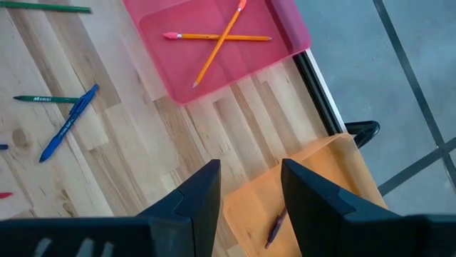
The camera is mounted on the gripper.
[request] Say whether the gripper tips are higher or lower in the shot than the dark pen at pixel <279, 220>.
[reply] Higher.
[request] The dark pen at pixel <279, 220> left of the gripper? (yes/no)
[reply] No.
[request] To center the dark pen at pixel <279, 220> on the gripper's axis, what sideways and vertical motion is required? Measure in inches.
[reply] Right: 3.0 in, down: 9.8 in.
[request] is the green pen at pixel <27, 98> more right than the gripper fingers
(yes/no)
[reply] No.
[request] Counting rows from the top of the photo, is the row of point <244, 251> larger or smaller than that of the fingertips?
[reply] Larger.
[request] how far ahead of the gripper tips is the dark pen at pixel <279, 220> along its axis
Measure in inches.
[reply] 9.5 in.
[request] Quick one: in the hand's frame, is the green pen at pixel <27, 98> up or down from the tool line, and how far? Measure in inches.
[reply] Down: 0.9 in.
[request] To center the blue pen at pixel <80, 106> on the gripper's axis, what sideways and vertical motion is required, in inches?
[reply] Left: 9.8 in, down: 1.5 in.
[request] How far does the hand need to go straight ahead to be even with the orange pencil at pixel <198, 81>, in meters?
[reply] 0.304 m.
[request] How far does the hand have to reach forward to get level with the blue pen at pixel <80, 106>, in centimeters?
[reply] 25.2 cm.
